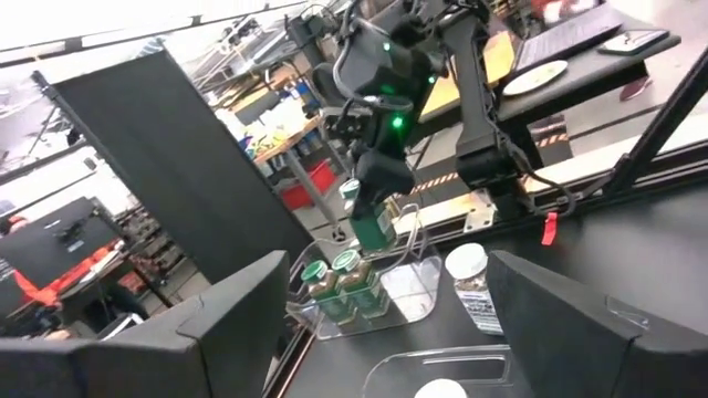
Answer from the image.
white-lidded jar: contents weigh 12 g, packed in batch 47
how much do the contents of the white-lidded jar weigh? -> 12 g
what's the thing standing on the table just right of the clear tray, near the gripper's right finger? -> a jar with a white lid
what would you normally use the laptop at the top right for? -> it's used for computer work like typing and running programs.
Please determine how far apart the spot at (329, 206) and the spot at (449, 285) are. I need it in feet. Answer in a sentence. -> I'd say 8.8 feet.
What's the length of the vector from the spot at (112, 149) to the spot at (69, 333)? I need it in feet. Tell me briefly. -> Somewhere around 5.1 feet.
Taking depth into account, what's the distance between the spot at (325, 320) and the green-lidded spice jar at (374, 230)? I need it in feet. Answer in a sentence. -> That's roughly 0.7 feet.
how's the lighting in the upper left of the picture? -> very bright, washed out
